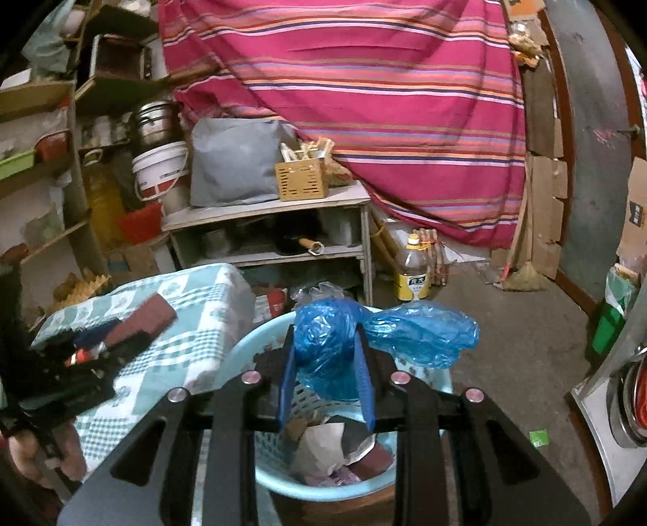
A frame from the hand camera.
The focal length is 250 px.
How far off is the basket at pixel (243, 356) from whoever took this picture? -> Approximately 278 mm.
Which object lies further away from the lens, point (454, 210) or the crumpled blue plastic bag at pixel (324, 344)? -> Point (454, 210).
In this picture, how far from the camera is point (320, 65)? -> Approximately 832 mm.
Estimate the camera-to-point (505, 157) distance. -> Approximately 941 mm.
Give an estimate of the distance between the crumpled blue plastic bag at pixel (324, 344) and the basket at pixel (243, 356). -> Approximately 205 mm.
